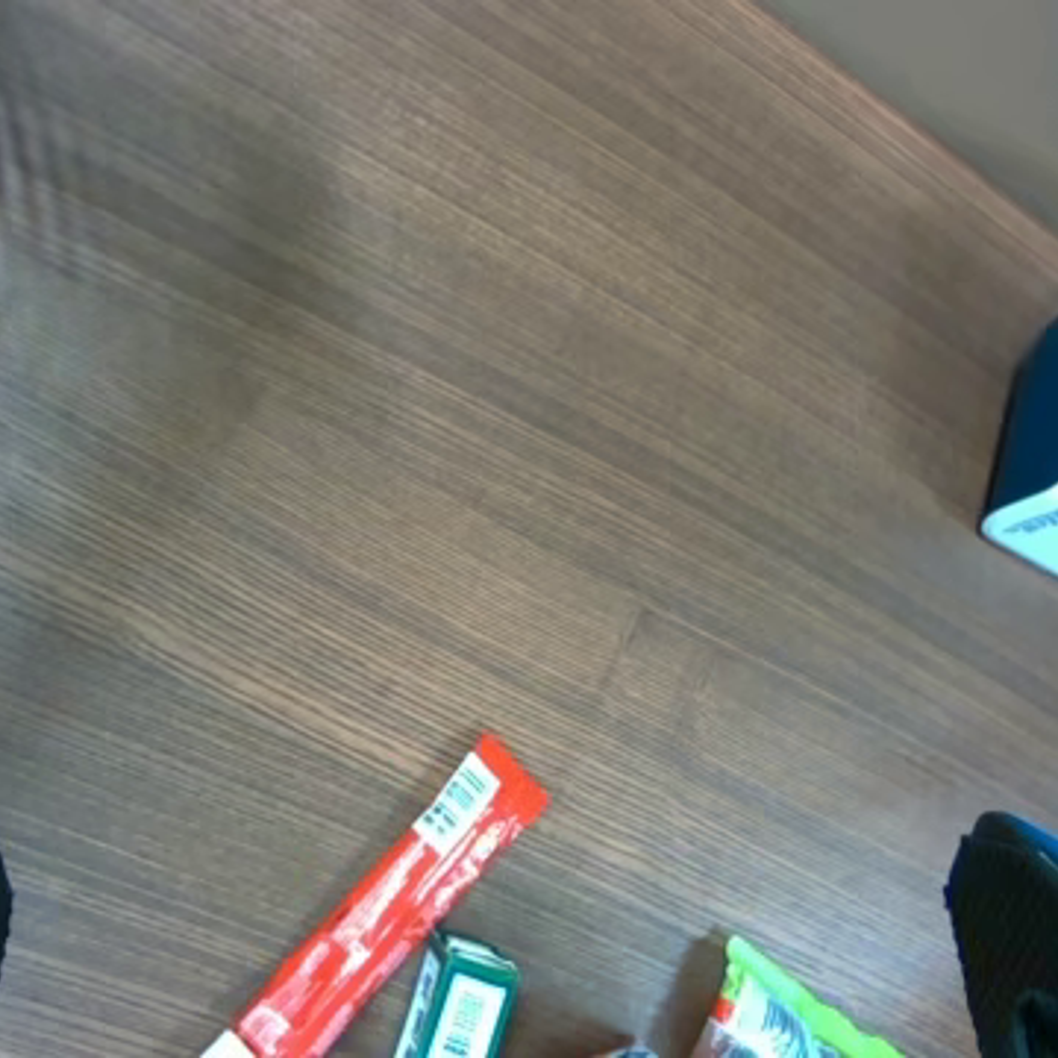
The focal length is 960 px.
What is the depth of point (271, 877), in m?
0.311
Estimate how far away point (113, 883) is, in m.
0.296
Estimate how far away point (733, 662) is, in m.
0.381
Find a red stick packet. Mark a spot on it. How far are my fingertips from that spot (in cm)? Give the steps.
Where the fingertips would meet: at (474, 869), depth ≈ 9.5 cm
Red stick packet: at (492, 797), depth ≈ 33.3 cm
Forward = object depth - fingertip depth = 33.3 - 9.5 = 23.8 cm
Right of the fingertips ≈ 0.4 cm
Down from the fingertips ≈ 5.9 cm
Straight-line distance = √(forward² + right² + down²) = √(23.8² + 0.4² + 5.9²) = 24.5 cm
